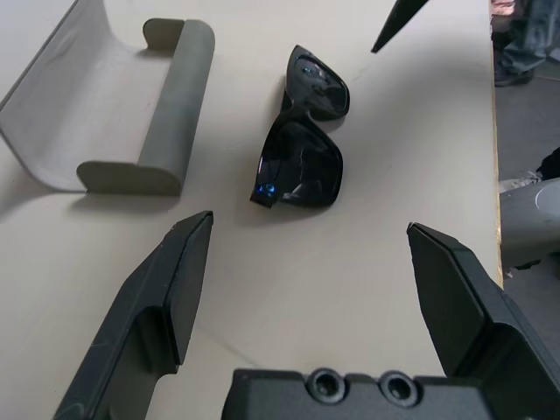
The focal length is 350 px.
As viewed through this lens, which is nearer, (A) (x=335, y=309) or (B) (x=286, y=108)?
(A) (x=335, y=309)

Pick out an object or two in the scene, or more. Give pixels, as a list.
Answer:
- grey glasses case [166,105]

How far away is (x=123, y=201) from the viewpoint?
0.208 meters

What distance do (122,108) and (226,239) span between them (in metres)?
0.135

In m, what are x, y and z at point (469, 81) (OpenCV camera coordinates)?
(0.160, -0.110, 0.288)

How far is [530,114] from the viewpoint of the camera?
4.524ft

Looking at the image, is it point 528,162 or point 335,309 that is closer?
point 335,309

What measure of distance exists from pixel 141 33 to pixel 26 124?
0.537 ft

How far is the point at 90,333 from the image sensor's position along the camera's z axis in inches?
6.50

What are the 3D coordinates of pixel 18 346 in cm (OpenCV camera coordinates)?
(-12.2, 6.3, 16.0)

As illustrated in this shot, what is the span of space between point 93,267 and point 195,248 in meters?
0.110

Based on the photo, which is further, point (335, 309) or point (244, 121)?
point (244, 121)

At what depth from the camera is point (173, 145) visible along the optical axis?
0.204m

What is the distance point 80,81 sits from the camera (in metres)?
0.239

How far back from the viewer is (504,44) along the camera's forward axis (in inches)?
60.73

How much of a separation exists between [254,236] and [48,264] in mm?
111

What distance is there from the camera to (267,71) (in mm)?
284

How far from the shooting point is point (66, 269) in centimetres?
18.2
